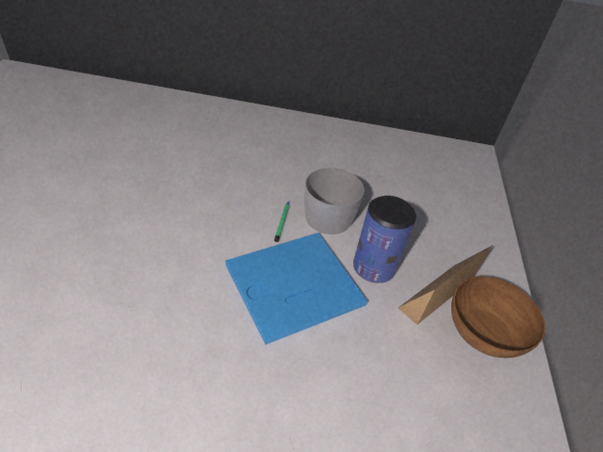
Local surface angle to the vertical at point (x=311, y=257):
90 degrees
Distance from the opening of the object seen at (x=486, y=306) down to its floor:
4 centimetres
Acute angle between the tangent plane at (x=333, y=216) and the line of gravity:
5 degrees
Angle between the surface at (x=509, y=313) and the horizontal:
50 degrees
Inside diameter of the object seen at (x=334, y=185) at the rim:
9 centimetres
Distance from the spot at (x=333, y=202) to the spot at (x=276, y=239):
14 centimetres
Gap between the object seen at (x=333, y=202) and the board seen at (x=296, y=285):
1 centimetre
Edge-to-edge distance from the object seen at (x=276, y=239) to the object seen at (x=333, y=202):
3 centimetres
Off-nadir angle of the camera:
46 degrees
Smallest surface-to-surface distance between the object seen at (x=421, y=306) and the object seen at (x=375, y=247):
4 centimetres
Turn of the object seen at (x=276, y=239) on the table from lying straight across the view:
80 degrees
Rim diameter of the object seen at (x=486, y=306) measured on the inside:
11 centimetres
